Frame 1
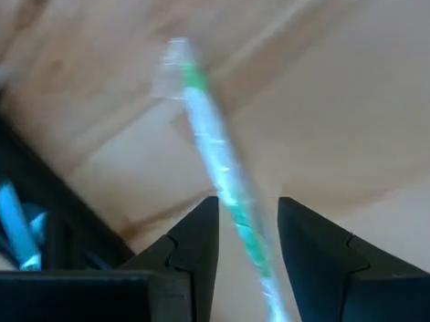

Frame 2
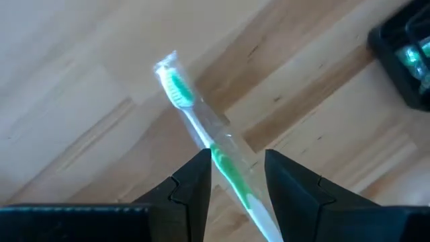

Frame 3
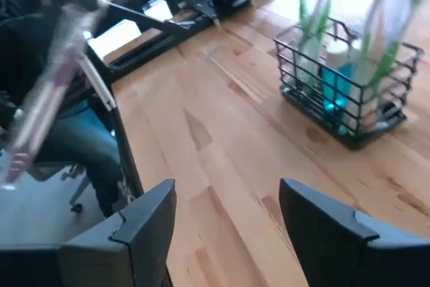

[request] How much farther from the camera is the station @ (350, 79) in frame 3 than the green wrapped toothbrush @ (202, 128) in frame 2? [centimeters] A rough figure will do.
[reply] 8
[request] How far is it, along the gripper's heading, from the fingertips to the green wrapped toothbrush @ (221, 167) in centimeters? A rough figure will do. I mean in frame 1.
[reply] 5
